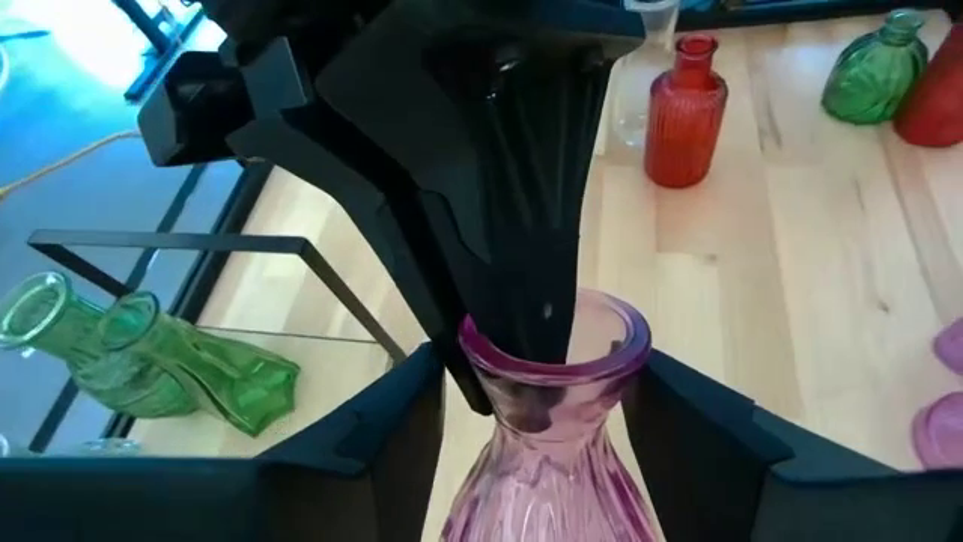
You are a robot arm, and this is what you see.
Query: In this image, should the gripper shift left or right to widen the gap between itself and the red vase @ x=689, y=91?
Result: Left
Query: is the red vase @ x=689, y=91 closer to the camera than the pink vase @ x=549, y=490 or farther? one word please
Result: Farther
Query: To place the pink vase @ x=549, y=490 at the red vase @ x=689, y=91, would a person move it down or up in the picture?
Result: Up
